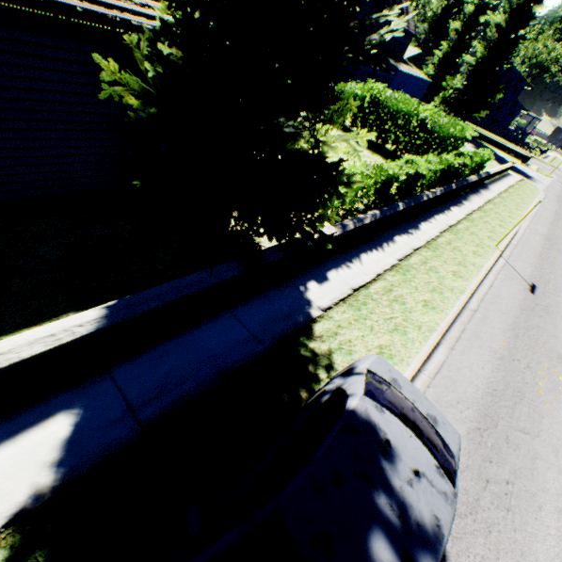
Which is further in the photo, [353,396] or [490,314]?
[490,314]

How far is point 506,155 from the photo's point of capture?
37754 mm

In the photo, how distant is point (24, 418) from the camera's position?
3560 millimetres

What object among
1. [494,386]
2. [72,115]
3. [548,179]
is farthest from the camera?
[548,179]

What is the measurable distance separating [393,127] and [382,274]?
46.7ft

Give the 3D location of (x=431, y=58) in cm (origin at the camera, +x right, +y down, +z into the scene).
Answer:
(3738, -5522, 7518)

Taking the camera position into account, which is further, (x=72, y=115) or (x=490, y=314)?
(x=490, y=314)

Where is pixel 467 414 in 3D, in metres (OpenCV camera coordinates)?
(3.66, 2.63, 6.00)

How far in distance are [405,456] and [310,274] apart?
473 cm

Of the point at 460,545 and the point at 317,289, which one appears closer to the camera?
the point at 460,545

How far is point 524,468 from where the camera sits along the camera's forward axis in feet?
18.1

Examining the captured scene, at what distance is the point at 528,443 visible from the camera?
5966 millimetres

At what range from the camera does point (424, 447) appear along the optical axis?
3.34 m

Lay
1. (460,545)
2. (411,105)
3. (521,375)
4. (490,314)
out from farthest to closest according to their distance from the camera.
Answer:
(411,105) → (490,314) → (521,375) → (460,545)

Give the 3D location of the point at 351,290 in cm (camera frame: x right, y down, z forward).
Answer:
(174, 23, 747)

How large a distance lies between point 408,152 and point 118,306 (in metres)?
19.2

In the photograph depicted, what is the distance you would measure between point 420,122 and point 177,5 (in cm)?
1760

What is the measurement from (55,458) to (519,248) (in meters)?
17.6

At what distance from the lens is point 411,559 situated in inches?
99.5

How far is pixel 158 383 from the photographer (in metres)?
4.36

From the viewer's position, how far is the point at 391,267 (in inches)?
350

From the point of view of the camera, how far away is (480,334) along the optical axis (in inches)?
320

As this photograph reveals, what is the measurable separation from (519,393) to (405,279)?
144 inches
